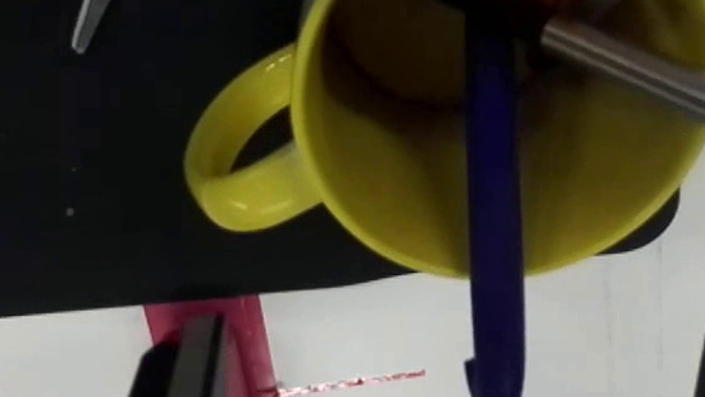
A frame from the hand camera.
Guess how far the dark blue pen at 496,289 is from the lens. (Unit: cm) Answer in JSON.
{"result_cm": 17.1}
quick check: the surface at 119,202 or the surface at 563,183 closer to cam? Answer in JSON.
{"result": "surface at 563,183"}
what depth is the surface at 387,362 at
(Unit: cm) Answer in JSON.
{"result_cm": 32.7}
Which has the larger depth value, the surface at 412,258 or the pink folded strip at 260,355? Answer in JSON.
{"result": "pink folded strip at 260,355"}
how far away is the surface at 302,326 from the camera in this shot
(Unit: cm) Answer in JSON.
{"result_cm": 32.0}
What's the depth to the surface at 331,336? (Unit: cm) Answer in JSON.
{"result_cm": 32.1}
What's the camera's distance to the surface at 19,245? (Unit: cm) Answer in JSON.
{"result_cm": 30.0}
